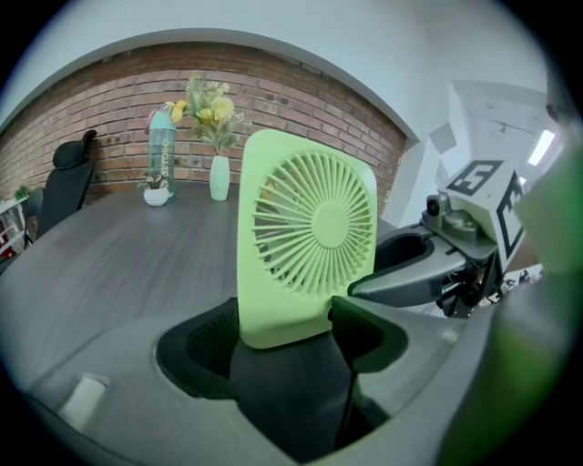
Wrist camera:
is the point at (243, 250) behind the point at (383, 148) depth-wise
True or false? False.
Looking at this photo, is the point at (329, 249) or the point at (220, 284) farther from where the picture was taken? The point at (220, 284).
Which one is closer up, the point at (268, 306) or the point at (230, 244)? The point at (268, 306).
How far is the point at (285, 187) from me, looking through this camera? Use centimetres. About 8 centimetres.
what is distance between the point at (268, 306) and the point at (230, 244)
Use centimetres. About 15 centimetres.
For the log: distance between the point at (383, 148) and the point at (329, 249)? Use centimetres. About 118 centimetres.
